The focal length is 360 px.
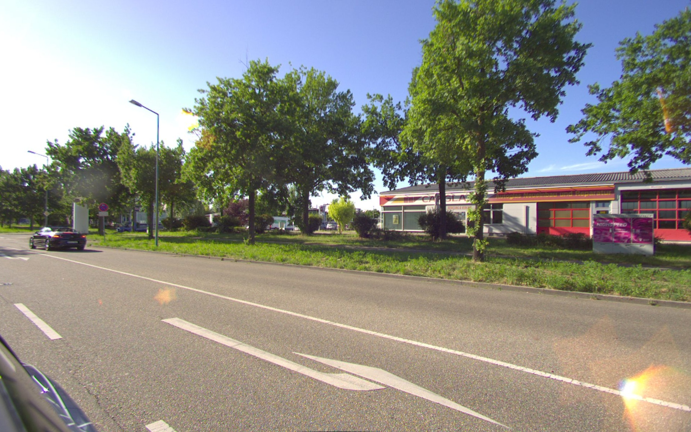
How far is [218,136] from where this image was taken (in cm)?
1690

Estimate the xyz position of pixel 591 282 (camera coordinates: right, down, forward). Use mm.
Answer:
(5871, 1531, 8386)

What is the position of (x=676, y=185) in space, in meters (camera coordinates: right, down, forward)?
(21.74, -1.83, 23.23)

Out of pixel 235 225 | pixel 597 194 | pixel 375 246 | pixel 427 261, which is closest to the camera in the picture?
pixel 427 261

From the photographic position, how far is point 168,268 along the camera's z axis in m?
13.0

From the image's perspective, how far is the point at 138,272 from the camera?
38.7ft

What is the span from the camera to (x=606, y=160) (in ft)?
50.6

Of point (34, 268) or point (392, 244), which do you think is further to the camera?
point (392, 244)

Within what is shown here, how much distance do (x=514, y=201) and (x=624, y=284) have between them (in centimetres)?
2249

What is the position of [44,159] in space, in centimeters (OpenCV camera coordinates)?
(-2533, -457, 3072)

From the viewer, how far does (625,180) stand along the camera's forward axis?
24737mm

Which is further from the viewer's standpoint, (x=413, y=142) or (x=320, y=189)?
(x=320, y=189)

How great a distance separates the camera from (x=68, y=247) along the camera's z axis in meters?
19.7

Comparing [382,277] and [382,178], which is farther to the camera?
[382,178]

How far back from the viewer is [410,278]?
1081 cm

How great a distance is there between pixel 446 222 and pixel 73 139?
3375 centimetres

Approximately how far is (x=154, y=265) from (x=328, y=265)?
683 cm

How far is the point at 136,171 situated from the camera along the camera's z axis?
27289 millimetres

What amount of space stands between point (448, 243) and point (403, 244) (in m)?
2.54

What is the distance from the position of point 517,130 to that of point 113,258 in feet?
58.0

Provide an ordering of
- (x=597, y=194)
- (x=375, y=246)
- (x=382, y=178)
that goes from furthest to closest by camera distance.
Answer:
(x=597, y=194), (x=382, y=178), (x=375, y=246)

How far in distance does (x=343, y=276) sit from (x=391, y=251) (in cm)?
769

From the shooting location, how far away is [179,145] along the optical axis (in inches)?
1101
